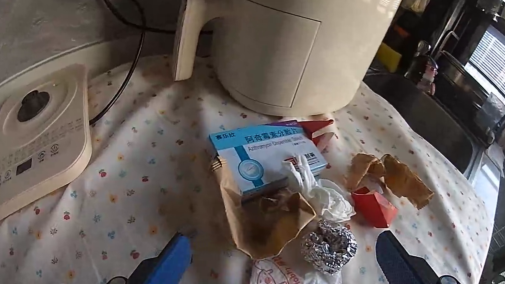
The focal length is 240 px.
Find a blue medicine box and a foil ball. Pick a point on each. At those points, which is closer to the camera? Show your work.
Blue medicine box: pixel (267, 153), depth ≈ 21.8 cm
Foil ball: pixel (329, 247), depth ≈ 16.7 cm
Compare the depths: 16.7 < 21.8
Closer: foil ball
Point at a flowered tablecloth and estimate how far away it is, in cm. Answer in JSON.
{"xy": [102, 214], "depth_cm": 15.9}
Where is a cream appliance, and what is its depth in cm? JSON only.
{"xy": [302, 26], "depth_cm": 19.6}
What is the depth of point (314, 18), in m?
0.190
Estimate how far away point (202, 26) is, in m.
0.224
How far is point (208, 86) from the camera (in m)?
0.287
